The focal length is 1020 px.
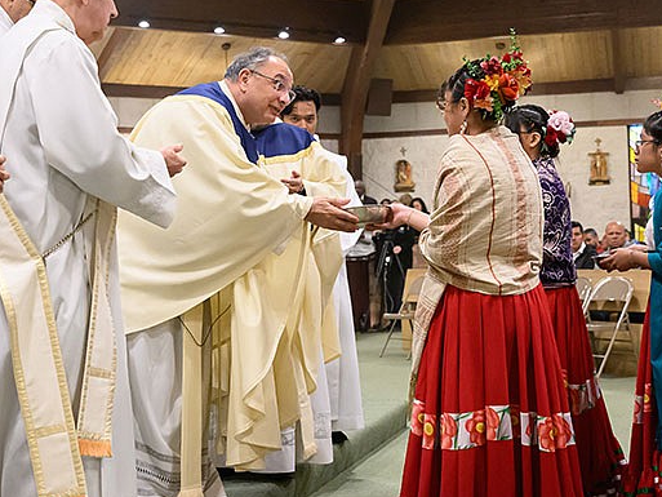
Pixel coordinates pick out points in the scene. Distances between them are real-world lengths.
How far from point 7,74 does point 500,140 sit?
1.50 metres

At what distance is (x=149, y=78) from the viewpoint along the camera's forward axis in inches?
493

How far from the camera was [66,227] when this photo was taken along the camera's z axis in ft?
8.71

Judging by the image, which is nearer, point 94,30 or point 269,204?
point 94,30

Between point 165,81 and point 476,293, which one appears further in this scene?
point 165,81

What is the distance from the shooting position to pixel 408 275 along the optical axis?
31.9 ft

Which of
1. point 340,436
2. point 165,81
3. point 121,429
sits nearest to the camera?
point 121,429

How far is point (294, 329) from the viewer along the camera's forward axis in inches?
143

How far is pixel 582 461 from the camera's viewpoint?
375 cm

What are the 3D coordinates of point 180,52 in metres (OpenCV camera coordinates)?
(-1.79, -2.33, 12.07)

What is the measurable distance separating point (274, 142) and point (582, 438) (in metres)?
1.73

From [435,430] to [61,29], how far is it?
5.26 feet

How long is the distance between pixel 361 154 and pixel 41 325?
11496 mm

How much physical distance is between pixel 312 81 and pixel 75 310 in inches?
427

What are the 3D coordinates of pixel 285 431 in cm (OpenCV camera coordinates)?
(-17, 70, 391)

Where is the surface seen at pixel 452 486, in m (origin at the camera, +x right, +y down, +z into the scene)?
(0.36, 0.71, 3.07)

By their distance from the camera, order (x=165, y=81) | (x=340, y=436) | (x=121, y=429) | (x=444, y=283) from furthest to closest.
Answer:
(x=165, y=81) > (x=340, y=436) > (x=444, y=283) > (x=121, y=429)

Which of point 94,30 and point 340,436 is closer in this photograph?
point 94,30

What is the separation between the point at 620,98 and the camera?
43.3ft

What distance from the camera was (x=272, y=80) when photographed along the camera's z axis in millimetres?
3646

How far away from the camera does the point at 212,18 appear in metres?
10.7

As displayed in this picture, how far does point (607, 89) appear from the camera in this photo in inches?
520

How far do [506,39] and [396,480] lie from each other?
8.27 m
